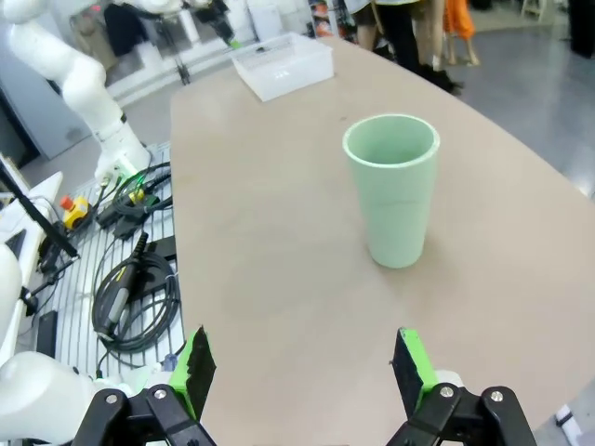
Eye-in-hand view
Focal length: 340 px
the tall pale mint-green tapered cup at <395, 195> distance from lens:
28.9 centimetres
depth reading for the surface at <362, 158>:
33.0 centimetres
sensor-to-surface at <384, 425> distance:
27.4 centimetres
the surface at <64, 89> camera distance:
65.2 centimetres
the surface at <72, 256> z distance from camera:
64.3 centimetres
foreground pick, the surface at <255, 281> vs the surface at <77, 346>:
The surface at <255, 281>
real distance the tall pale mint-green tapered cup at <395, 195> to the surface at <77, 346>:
68.8 centimetres
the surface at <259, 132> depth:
66.4 centimetres
